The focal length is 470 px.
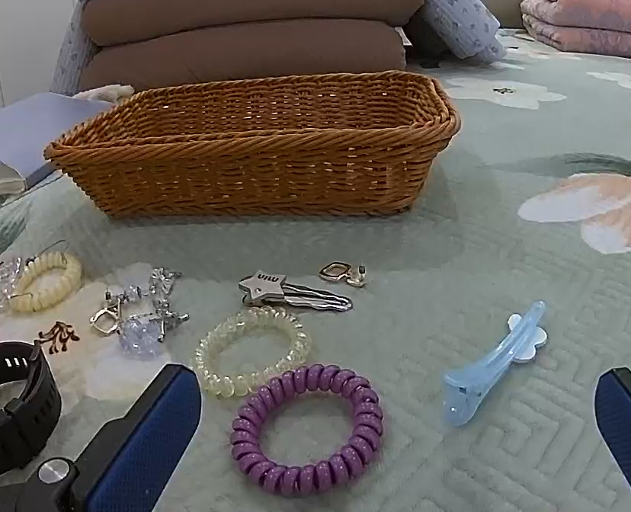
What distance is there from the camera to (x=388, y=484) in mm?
138

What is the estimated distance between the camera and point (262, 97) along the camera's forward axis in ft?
1.36

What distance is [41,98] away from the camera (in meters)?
0.59

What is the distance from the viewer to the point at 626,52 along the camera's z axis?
1.03 metres

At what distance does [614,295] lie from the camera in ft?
0.65

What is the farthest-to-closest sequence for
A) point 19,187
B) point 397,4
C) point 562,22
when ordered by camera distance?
point 562,22, point 397,4, point 19,187

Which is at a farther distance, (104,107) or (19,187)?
(104,107)

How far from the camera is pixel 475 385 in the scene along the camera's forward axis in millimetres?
151

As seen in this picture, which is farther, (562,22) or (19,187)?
(562,22)

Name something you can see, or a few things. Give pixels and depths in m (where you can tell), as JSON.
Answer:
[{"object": "purple coil hair tie", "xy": [309, 433]}, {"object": "pale coil hair tie", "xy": [251, 349]}, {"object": "blue hair clip", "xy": [495, 364], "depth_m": 0.165}, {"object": "key", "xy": [293, 292], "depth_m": 0.230}, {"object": "wicker basket", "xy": [259, 155], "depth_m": 0.264}]

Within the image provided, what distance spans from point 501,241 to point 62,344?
248 mm

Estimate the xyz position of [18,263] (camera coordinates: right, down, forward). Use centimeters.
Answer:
(-21.4, 0.8, 28.5)

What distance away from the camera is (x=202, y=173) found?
287mm

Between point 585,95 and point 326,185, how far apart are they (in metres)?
0.52

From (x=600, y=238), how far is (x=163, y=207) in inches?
11.32

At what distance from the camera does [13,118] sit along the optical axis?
1.670ft

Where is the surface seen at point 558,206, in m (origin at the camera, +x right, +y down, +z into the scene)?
(0.163, -0.033, 0.283)

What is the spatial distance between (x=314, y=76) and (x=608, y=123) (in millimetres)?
342
